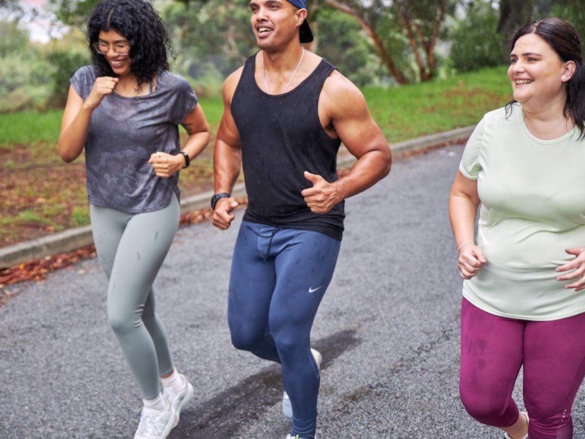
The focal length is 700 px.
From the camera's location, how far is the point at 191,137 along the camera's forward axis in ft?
12.5

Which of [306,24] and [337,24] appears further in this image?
[337,24]

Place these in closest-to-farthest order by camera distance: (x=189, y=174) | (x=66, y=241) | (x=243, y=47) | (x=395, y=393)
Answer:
1. (x=395, y=393)
2. (x=66, y=241)
3. (x=189, y=174)
4. (x=243, y=47)

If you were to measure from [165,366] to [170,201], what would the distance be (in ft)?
2.96

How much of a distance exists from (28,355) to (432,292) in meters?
2.91

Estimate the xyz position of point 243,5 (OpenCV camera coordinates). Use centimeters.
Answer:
(-250, -1082, 3522)

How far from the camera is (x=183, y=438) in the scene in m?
3.51

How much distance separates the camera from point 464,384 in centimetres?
264

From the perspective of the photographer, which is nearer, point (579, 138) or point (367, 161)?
point (579, 138)

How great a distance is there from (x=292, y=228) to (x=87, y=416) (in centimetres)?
169

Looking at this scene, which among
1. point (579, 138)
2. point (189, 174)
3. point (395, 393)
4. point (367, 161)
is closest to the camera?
point (579, 138)

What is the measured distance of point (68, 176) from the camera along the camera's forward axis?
937 cm

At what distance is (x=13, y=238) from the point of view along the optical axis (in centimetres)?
686

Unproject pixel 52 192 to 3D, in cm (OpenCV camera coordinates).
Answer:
(-294, -33, 855)

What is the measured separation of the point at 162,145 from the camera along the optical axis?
349 centimetres

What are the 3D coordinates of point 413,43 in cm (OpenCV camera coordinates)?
(435, -631, 2497)

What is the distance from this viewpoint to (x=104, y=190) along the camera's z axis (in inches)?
134

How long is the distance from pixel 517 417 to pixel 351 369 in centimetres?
149

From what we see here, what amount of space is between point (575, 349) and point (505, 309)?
27 cm

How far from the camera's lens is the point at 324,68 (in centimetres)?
302

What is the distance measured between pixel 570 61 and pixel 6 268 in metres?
5.49

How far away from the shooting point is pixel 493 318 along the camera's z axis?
259cm

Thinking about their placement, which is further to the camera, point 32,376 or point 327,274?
point 32,376
